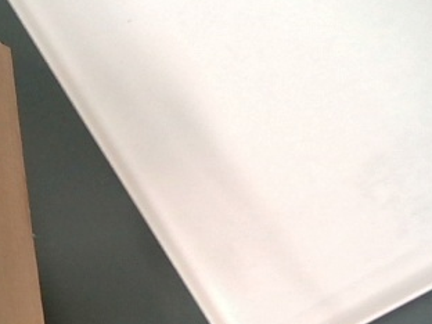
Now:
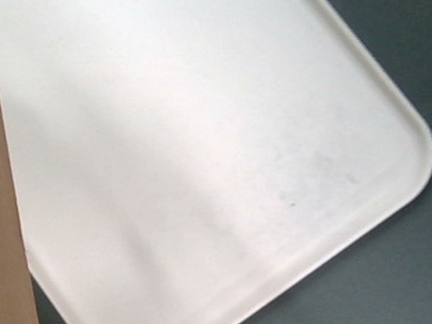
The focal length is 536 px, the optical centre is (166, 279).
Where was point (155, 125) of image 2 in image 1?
[317, 75]
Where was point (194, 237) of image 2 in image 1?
[348, 207]
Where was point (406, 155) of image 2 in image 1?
out of view
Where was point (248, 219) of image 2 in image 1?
[416, 192]
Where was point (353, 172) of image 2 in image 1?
out of view
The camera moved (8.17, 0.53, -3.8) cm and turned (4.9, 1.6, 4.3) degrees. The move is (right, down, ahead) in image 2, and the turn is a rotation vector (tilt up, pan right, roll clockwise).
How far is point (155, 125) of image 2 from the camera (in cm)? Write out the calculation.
Same point in image 1: (317, 75)
Lens distortion: small
Corrected for the turn = (317, 75) rotated by (-4.9, -1.6, -4.3) degrees = (283, 117)
Shift in x = 283 - 155 = 128 px
Pixels from centre = 283 - 166 = 117 px
Depth = (focal length * move right - pixels from centre * move ahead) / shift = (536 * 8.17 - 117 * (-3.8)) / 128 = (4379.12 - (-444.6)) / 128 = 4823.72 / 128 = 37.7 cm
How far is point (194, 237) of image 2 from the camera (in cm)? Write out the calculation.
Same point in image 1: (348, 207)
Lens distortion: small
Corrected for the turn = (348, 207) rotated by (-4.9, -1.6, -4.3) degrees = (326, 241)
Shift in x = 326 - 194 = 132 px
Pixels from centre = 326 - 166 = 160 px
Depth = (focal length * move right - pixels from centre * move ahead) / shift = (536 * 8.17 - 160 * (-3.8)) / 132 = (4379.12 - (-608)) / 132 = 4987.12 / 132 = 37.8 cm
